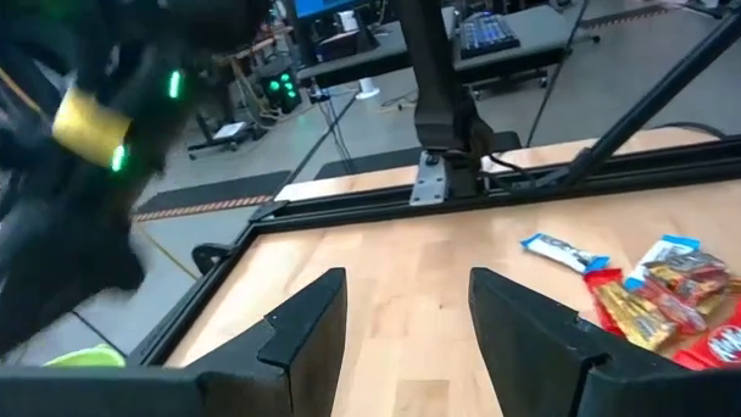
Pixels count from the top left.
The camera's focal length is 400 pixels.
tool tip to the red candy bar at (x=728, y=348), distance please 342 mm
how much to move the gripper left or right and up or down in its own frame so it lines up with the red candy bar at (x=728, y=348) 267 mm to the right; 142 mm down
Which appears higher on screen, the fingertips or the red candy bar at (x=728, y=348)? the fingertips
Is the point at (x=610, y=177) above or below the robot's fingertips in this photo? above
